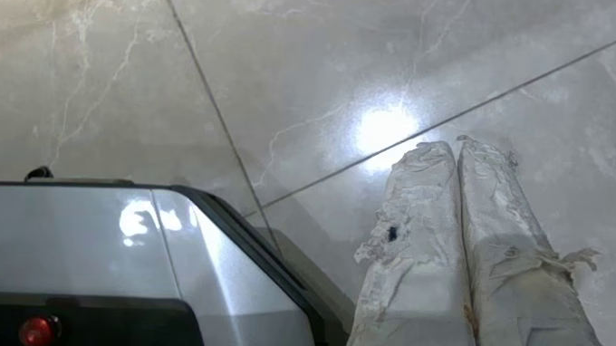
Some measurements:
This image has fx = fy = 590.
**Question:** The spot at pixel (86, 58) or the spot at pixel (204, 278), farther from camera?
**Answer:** I'd go with the spot at pixel (86, 58).

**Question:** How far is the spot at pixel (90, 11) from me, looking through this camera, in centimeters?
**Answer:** Approximately 81.1 cm.

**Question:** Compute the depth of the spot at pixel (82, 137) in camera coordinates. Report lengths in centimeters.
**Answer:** Roughly 80.1 cm from the viewpoint.

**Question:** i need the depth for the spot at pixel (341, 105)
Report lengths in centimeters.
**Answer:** The depth is 72.2 cm.

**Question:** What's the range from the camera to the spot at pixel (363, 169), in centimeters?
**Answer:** About 71.0 cm from the camera.

